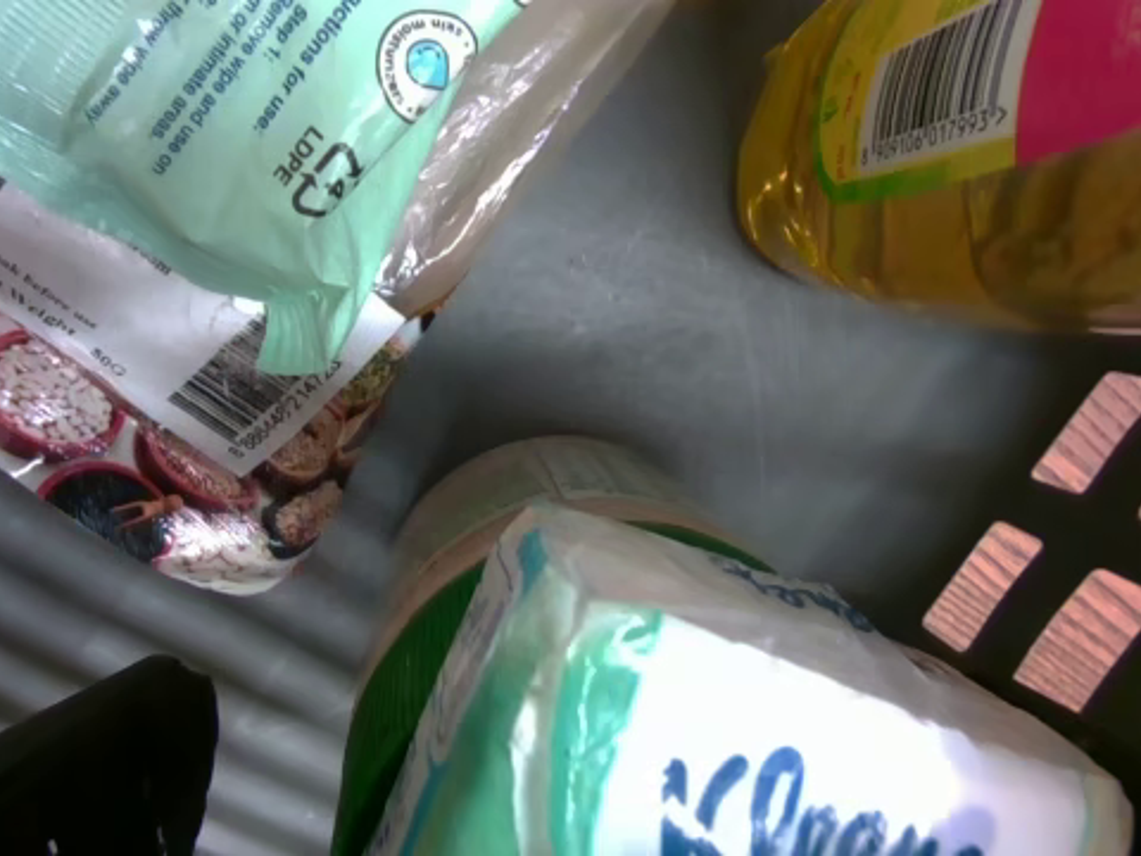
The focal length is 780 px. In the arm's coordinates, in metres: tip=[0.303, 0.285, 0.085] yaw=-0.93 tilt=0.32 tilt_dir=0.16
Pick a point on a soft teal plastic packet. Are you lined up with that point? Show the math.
Soft teal plastic packet: pixel (215, 127)
Spot straight below the gripper: (520, 541)
Gap right in the image ≈ -0.038 m
Gap up in the image ≈ 0.067 m
Image right, in the arm's axes = (cos(yaw), sin(yaw)) = (cos(-0.93), sin(-0.93)) = (0.598, -0.802)
Image up, in the arm's axes = (-sin(yaw), cos(yaw)) = (0.802, 0.598)
Move = gap right × image right + gap up × image up = -0.038 × (0.598, -0.802) + 0.067 × (0.802, 0.598) = (0.031, 0.071) m
Target = tip + move = (0.303, 0.285) + (0.031, 0.071) = (0.334, 0.356) m
Length of the move = √(0.031² + 0.071²) = 0.077 m
Lined up (within 0.02 m)? 0.077 ≥ 0.02, so no
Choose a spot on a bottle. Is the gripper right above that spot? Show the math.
Bottle: pixel (1032, 162)
Spot straight below the gripper: (520, 541)
Gap right in the image ≈ 0.047 m
Gap up in the image ≈ 0.063 m
Image right, in the arm's axes = (cos(yaw), sin(yaw)) = (cos(-0.93), sin(-0.93)) = (0.598, -0.802)
Image up, in the arm's axes = (-sin(yaw), cos(yaw)) = (0.802, 0.598)
Move = gap right × image right + gap up × image up = 0.047 × (0.598, -0.802) + 0.063 × (0.802, 0.598) = (0.079, 0.000) m
Target = tip + move = (0.303, 0.285) + (0.079, 0.000) = (0.382, 0.285) m
Length of the move = √(0.079² + 0.000²) = 0.079 m
Lined up (within 0.02 m)? 0.079 ≥ 0.02, so no
